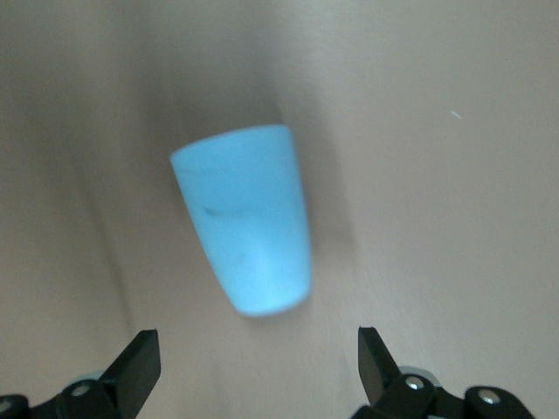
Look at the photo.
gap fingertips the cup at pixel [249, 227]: 5.3 centimeters
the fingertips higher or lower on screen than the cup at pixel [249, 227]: lower
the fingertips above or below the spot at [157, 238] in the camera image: below
